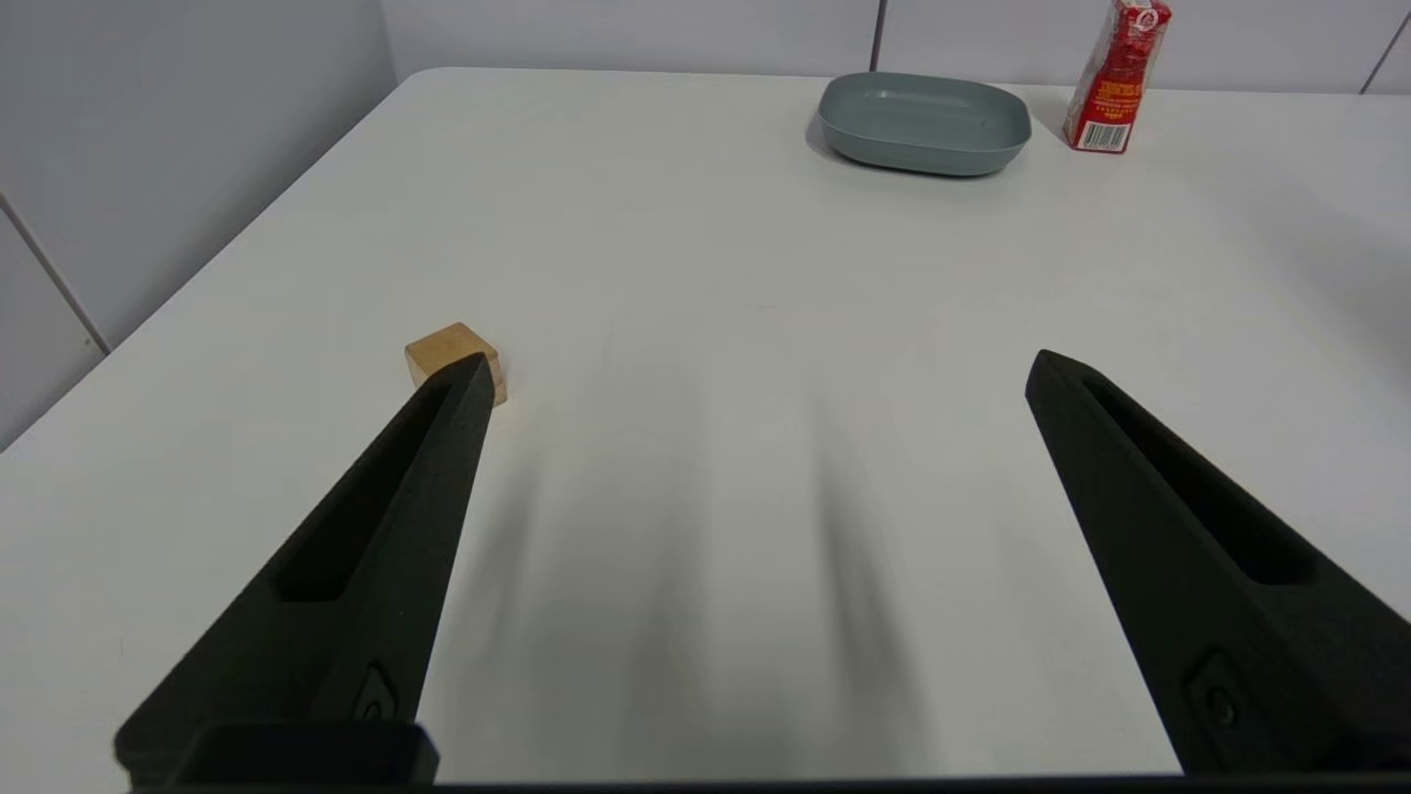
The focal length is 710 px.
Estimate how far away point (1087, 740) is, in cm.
18.6
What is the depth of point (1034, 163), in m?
0.462
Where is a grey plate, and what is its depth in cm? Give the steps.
Pixel: (913, 122)
Opposite edges: (818, 110), (1029, 137)
Apparent size = √((1029 − 818)² + (137 − 110)²) = 213 px
Real size ≈ 14.1 cm
Distance = focal length × real size ÷ apparent size = 710 × 14.1 ÷ 213 = 47.0 cm
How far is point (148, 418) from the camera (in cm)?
27.1
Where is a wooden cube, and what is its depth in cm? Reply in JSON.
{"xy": [428, 349], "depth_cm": 26.3}
